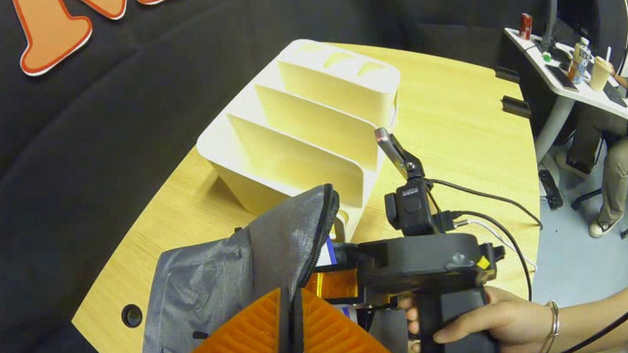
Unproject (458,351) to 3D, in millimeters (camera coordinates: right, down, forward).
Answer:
(110, 141, 145)

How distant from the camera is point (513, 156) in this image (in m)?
0.523

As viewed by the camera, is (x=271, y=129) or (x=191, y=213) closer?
(x=271, y=129)

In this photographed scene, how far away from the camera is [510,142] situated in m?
0.548

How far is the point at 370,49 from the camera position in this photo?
2.803ft

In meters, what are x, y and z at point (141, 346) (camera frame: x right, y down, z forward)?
(-0.306, 0.359, 0.348)

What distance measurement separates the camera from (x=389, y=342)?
0.294 m

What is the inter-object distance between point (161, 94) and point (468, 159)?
0.645 m

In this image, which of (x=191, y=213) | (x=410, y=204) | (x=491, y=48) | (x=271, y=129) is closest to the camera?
(x=410, y=204)

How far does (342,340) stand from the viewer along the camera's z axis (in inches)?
3.54

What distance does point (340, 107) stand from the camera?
54.5cm

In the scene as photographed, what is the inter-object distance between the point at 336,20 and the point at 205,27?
0.754 meters

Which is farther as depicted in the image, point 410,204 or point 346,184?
point 346,184

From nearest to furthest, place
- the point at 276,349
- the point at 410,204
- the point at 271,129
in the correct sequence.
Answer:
the point at 276,349
the point at 410,204
the point at 271,129

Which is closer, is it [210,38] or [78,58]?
[78,58]

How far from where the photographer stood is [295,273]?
0.142 meters

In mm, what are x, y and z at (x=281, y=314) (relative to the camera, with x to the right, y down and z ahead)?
(-13, 69, 109)

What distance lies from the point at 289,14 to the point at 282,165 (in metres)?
0.600

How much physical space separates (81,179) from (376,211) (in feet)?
1.701

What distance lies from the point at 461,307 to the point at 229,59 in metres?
0.680

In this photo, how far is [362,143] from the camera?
485 mm

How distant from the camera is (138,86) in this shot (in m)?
0.402

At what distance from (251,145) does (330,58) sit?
27.2 cm
